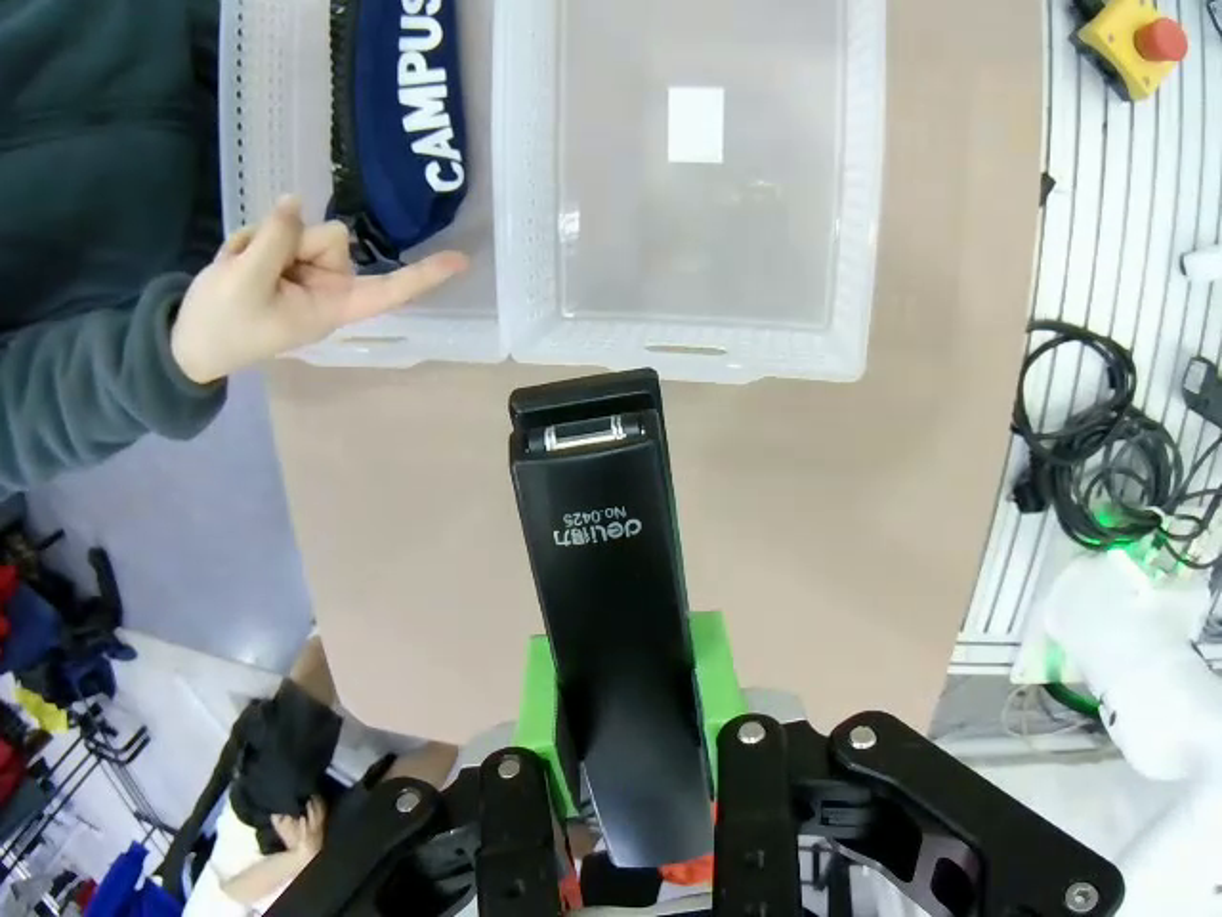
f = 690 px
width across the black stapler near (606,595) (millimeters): 28
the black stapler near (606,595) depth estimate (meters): 0.131
